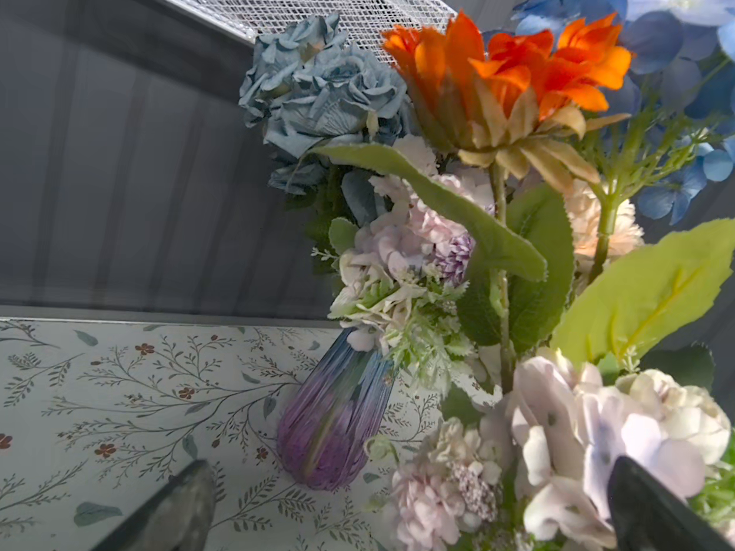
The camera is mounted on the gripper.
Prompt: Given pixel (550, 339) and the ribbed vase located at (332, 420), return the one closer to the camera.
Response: Pixel (550, 339)

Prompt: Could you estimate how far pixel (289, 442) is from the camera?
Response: About 0.428 meters

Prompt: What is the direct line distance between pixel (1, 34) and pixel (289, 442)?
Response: About 0.430 meters

